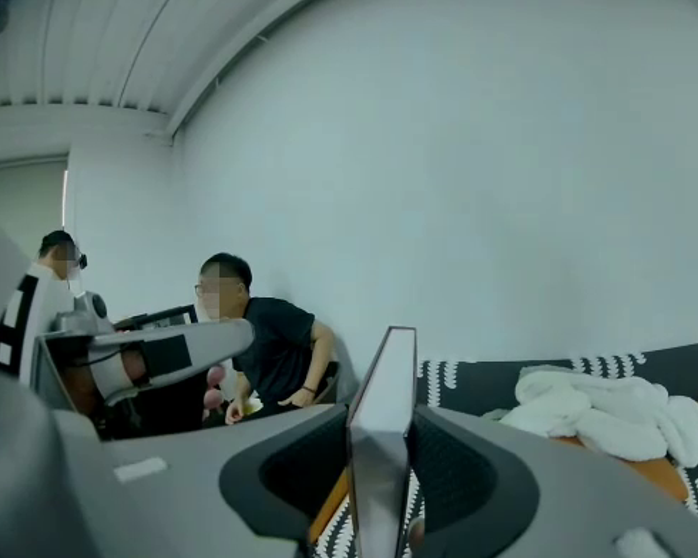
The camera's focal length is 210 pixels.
### 720 mm: is the spot at (207, 158) farther than that from the camera? Answer in JSON.
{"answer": true}

### For this image, determine the depth of the book. Measure in mm. Answer in JSON.
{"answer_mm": 87}

